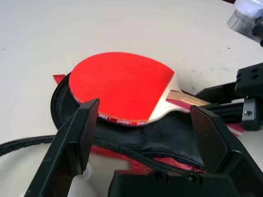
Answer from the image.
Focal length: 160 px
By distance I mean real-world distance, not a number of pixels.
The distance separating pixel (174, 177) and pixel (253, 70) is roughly 7.0 in.
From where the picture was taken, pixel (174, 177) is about 2.4 in away.
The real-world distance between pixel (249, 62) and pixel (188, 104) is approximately 9.1 in.
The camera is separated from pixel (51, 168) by 2.6 in.
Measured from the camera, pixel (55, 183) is 2.6 in away.
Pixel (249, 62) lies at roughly 13.5 in from the camera.
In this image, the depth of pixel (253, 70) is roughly 7.0 in.
